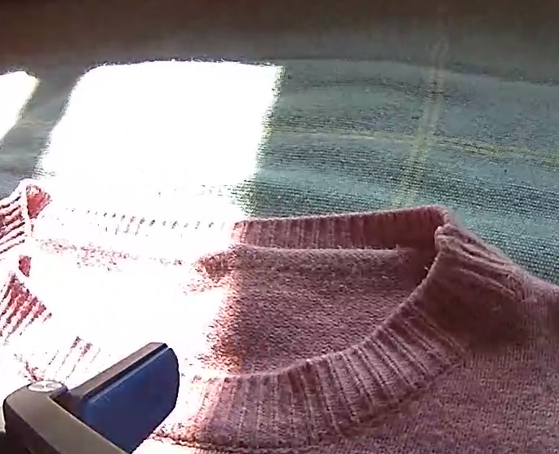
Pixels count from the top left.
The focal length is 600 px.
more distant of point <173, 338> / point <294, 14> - point <294, 14>
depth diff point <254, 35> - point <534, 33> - 5.6 cm
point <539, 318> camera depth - 16.7 cm
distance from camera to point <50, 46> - 40.9 cm
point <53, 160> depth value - 30.6 cm
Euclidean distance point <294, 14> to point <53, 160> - 15.7 cm
